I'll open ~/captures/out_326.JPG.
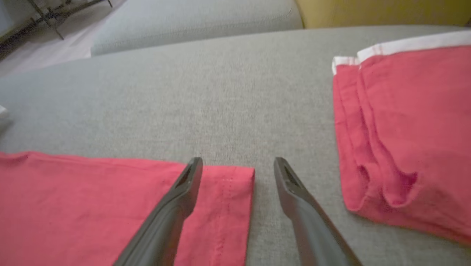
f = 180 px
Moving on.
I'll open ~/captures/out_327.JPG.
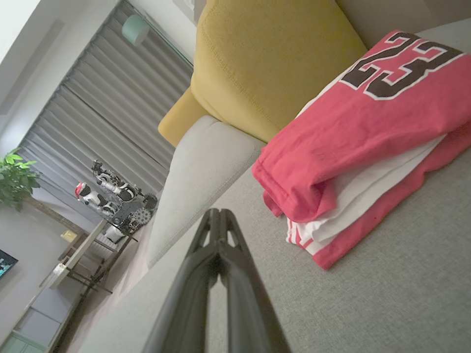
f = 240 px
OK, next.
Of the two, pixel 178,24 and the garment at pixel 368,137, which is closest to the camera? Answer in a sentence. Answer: The garment at pixel 368,137 is the nearer one.
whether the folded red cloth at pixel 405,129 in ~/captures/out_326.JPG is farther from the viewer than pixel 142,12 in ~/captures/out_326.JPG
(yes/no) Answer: No
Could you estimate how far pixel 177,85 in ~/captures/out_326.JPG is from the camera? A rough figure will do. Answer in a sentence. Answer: It's about 8 inches away.
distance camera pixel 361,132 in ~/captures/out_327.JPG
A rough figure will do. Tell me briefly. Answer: Roughly 9 inches.
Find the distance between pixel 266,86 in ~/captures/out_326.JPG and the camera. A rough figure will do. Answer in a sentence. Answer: Pixel 266,86 in ~/captures/out_326.JPG sits about 7 inches away.
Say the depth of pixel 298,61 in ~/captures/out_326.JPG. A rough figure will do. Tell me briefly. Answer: Approximately 8 inches.
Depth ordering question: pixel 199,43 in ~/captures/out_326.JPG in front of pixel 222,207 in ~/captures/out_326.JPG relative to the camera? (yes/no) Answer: No
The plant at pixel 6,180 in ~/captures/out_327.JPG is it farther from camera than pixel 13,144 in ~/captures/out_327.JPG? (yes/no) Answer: No
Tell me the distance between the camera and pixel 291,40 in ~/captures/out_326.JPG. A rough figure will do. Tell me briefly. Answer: Approximately 9 inches.
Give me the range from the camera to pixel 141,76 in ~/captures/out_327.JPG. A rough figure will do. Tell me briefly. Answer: About 136 inches.
